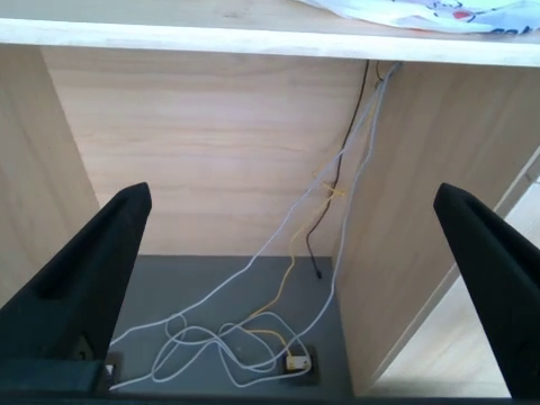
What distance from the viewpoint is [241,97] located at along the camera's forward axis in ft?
2.493

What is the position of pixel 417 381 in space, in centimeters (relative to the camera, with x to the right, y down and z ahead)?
(30.6, 37.3, 76.0)

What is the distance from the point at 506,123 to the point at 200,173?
65.0 centimetres

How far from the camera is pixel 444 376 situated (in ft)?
2.427

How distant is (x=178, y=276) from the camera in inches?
42.20

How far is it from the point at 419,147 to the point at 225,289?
668mm

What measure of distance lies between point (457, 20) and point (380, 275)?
1.862ft

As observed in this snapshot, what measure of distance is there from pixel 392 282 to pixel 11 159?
0.695 meters

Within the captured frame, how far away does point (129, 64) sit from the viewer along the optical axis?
2.290 ft

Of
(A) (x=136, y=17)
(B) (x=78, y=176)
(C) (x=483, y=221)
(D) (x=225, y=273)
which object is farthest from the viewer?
(D) (x=225, y=273)

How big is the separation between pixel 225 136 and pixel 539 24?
621 millimetres

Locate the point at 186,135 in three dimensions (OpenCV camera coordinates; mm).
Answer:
(-186, -146, 819)

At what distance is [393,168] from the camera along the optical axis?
27.79 inches

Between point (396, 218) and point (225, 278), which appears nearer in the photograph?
point (396, 218)

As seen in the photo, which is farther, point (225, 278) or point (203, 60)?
point (225, 278)

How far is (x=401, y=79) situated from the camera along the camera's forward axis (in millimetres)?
672

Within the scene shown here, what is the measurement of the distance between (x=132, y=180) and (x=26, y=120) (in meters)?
0.313

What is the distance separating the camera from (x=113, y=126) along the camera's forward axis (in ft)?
2.601

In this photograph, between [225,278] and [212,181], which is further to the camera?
[225,278]

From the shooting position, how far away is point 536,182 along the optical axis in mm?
379

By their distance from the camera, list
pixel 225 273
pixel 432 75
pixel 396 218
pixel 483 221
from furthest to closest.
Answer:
pixel 225 273
pixel 396 218
pixel 432 75
pixel 483 221

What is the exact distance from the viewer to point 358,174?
2.933 ft

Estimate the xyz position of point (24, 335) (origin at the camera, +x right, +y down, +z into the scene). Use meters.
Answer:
(-0.047, 0.025, 0.069)
